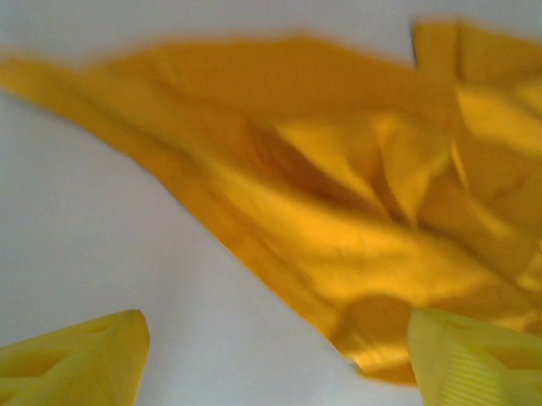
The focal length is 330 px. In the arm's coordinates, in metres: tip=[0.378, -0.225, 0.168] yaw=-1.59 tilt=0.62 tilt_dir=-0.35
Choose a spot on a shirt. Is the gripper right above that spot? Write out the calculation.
Shirt: pixel (339, 211)
Spot straight below the gripper: (230, 278)
Error right in the picture ≈ 0.073 m
Error up in the picture ≈ 0.045 m
Picture right, in the arm's axes = (cos(yaw), sin(yaw)) = (cos(-1.59), sin(-1.59)) = (-0.019, -1.000)
Picture up, in the arm's axes = (-sin(yaw), cos(yaw)) = (1.000, -0.019)
Move = error right × picture right + error up × picture up = 0.073 × (-0.019, -1.000) + 0.045 × (1.000, -0.019) = (0.044, -0.074) m
New position = tip + move = (0.378, -0.225) + (0.044, -0.074) = (0.422, -0.299) m
Length of the move = √(0.044² + (-0.074)²) = 0.086 m
Lined up (within 0.02 m)? 0.086 ≥ 0.02, so no
